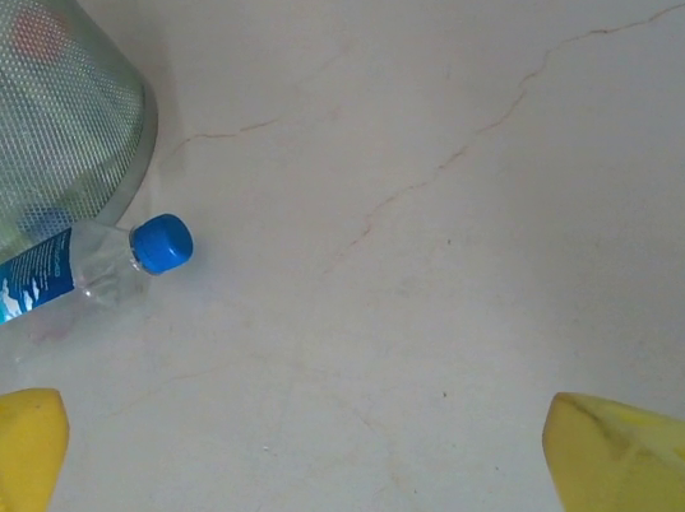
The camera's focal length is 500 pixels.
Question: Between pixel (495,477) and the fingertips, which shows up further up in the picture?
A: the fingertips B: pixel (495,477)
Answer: A

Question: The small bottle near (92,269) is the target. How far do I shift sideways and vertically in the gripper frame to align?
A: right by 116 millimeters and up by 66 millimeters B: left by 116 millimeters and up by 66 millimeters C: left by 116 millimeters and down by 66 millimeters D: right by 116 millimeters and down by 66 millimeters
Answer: C

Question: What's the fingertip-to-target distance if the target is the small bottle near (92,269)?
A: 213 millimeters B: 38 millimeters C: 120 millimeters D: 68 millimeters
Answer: A

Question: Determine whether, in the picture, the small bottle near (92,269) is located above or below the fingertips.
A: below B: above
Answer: B

